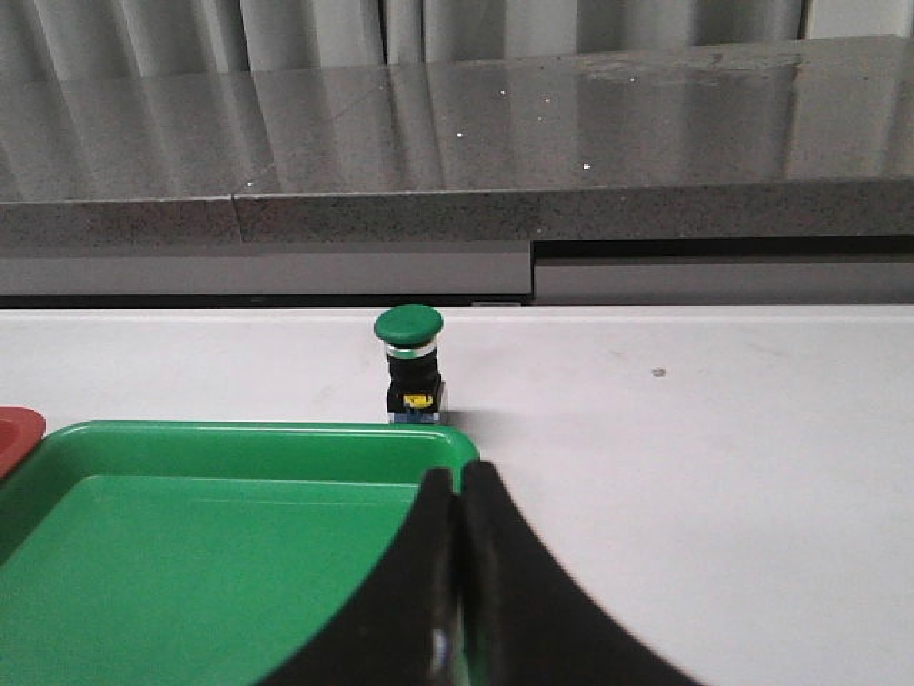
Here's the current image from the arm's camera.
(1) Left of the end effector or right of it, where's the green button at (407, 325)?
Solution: left
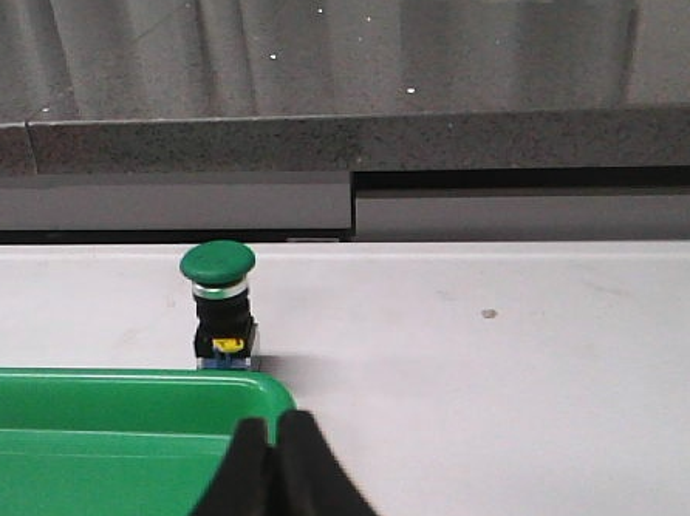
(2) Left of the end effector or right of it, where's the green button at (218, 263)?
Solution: left
